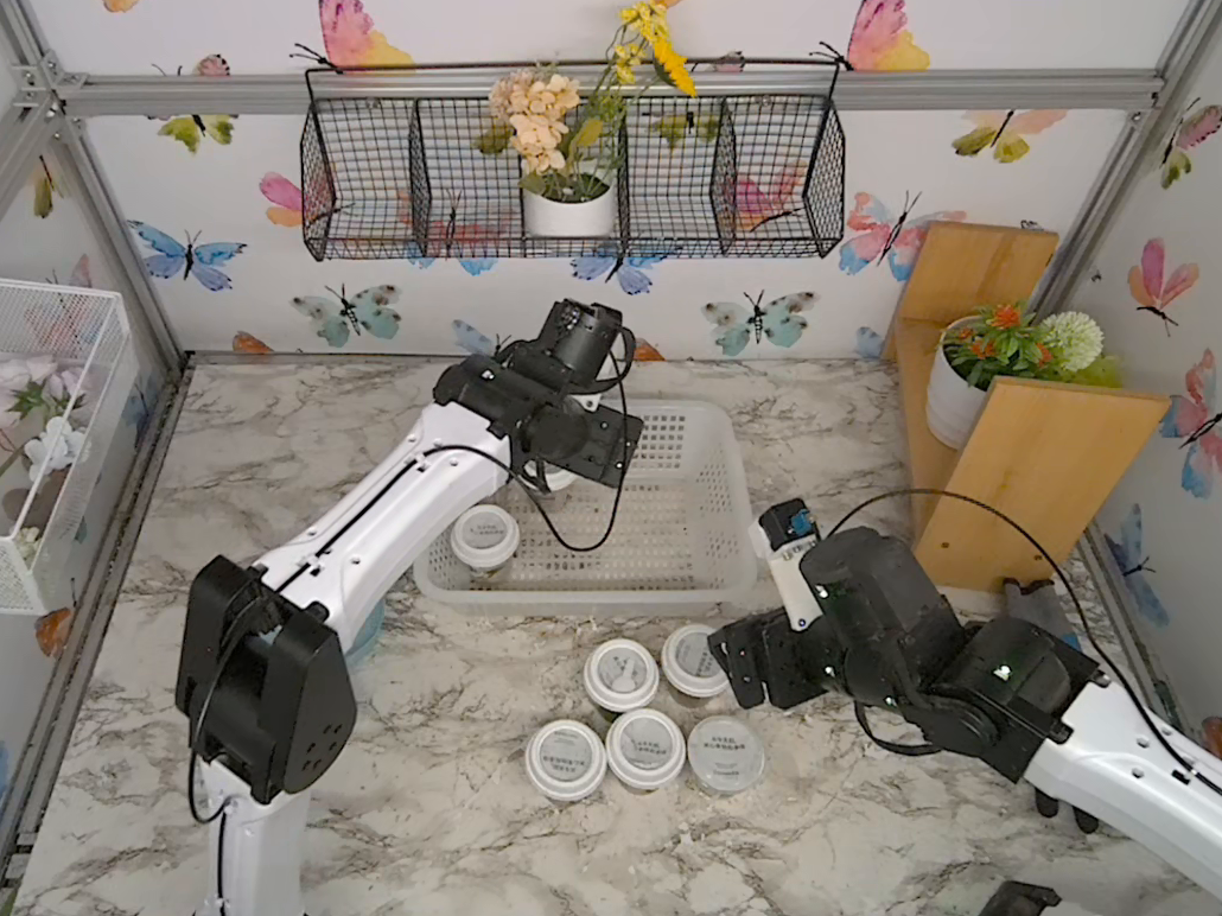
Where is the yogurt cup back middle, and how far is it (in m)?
(618, 674), 0.871 m
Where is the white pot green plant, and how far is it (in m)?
(972, 350), 0.943 m
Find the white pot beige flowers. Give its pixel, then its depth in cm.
(562, 132), 84.1 cm
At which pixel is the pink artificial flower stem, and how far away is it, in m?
(32, 407), 0.766 m
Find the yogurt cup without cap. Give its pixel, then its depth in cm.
(725, 754), 83.8 cm
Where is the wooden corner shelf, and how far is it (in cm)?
(1036, 471), 85.8 cm
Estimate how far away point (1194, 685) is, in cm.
96.5
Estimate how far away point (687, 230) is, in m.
1.00
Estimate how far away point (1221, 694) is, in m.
0.94
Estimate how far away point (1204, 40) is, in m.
0.90
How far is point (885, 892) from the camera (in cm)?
81.1
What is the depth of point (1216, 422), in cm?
91.0
